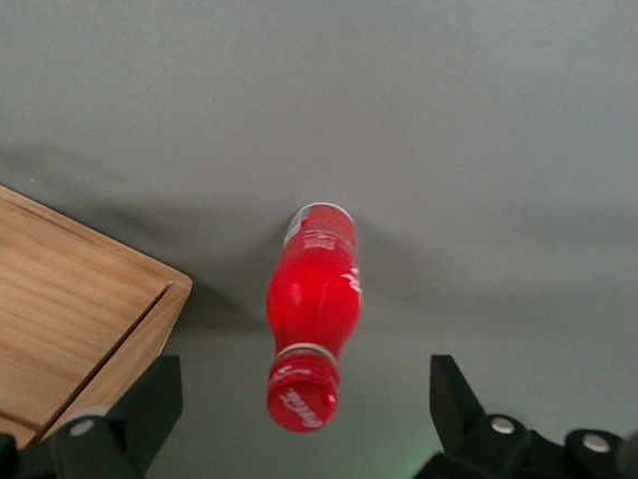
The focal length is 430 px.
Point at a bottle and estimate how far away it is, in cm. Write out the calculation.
Pixel: (314, 300)
Edges: (268, 317), (358, 317)
Span in the image = 358 - 268 = 90 px
Physical span ≈ 4.5 cm
Distance = focal length · physical span / span in the image = 430 · 4.5 / 90 = 21.5 cm
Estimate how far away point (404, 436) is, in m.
0.395
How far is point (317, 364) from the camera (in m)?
0.166
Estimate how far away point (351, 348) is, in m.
0.365
